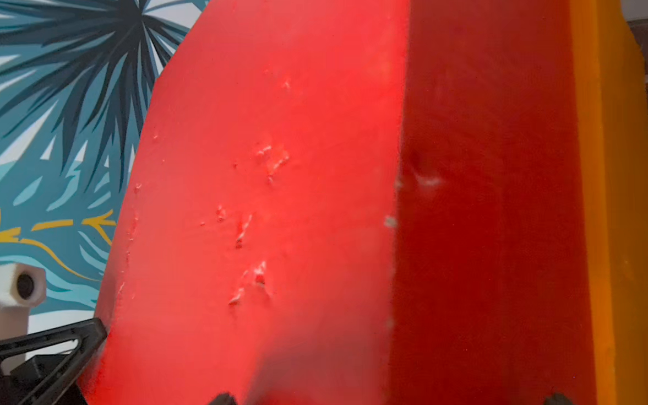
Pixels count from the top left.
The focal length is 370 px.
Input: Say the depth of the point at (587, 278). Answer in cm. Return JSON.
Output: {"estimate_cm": 13.2}
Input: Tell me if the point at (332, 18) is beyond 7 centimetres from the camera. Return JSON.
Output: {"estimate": true}
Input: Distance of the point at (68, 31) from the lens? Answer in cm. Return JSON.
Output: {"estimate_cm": 50.0}
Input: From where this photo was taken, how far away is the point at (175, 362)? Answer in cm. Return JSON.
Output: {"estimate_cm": 15.8}
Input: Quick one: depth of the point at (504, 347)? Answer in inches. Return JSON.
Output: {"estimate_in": 3.4}
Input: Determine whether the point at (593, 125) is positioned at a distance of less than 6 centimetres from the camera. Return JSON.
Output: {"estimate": false}
